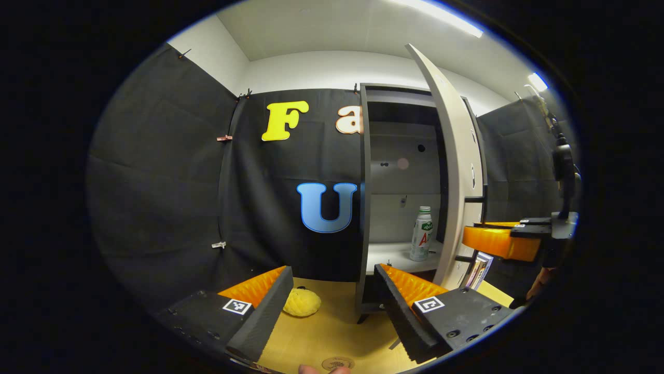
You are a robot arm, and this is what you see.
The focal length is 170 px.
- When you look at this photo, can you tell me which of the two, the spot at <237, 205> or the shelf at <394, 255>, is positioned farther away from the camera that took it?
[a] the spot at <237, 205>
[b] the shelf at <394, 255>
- [a] the spot at <237, 205>
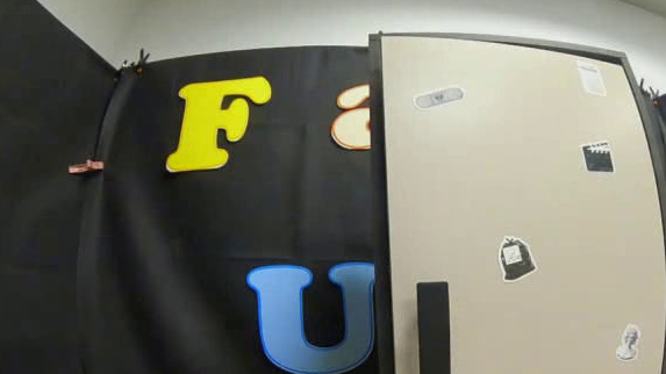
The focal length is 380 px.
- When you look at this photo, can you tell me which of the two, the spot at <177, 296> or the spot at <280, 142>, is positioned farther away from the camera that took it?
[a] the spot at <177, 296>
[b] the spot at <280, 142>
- [b] the spot at <280, 142>
